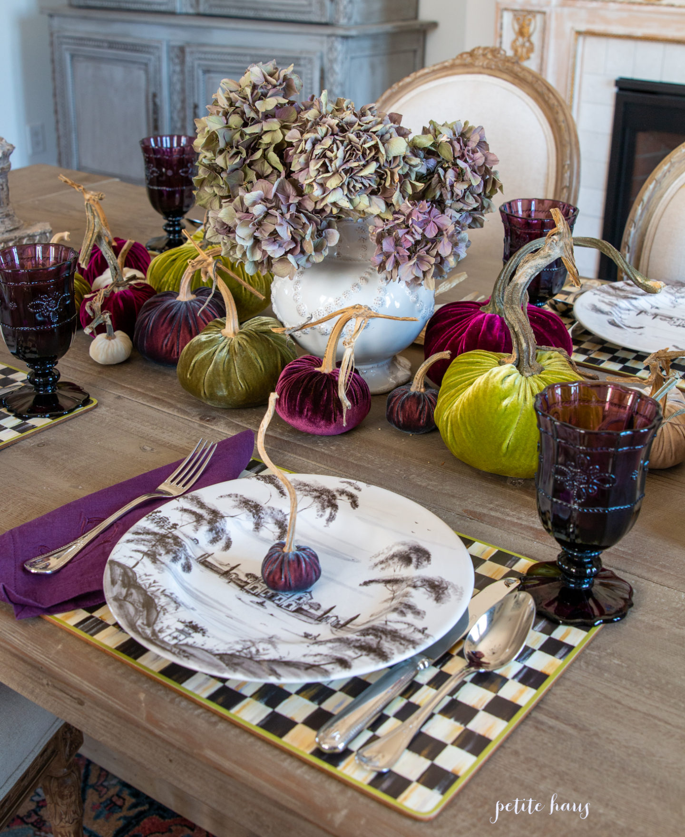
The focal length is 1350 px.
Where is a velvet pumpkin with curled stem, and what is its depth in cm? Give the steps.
Location: (506, 380)
Edges: (475, 465), (561, 214)
Apparent span = sqrt((561 - 475)^2 + (465 - 214)^2) = 265 px
Physical span: about 23.5 cm
Distance = focal length * physical span / apparent span = 1350 * 23.5 / 265 = 119.7 cm
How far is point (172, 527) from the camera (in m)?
1.088
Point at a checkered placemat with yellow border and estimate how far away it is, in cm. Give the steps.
Location: (317, 702)
Edges: (48, 619), (530, 707)
Apparent span = sqrt((530 - 48)^2 + (707 - 619)^2) = 490 px
Physical span: about 34.4 cm
Distance = focal length * physical span / apparent span = 1350 * 34.4 / 490 = 94.8 cm
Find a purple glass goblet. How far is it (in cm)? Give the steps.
Location: (589, 493)
Edges: (573, 623), (602, 381)
Apparent span = sqrt((602 - 573)^2 + (623 - 381)^2) = 244 px
Physical span: about 18.4 cm
Distance = focal length * physical span / apparent span = 1350 * 18.4 / 244 = 101.8 cm
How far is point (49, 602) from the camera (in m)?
1.035
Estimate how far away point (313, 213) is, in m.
1.249
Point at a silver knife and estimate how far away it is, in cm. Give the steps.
Location: (405, 674)
Edges: (321, 747), (517, 578)
Apparent span = sqrt((517 - 321)^2 + (747 - 578)^2) = 259 px
Physical span: about 18.2 cm
Distance = focal length * physical span / apparent span = 1350 * 18.2 / 259 = 94.9 cm
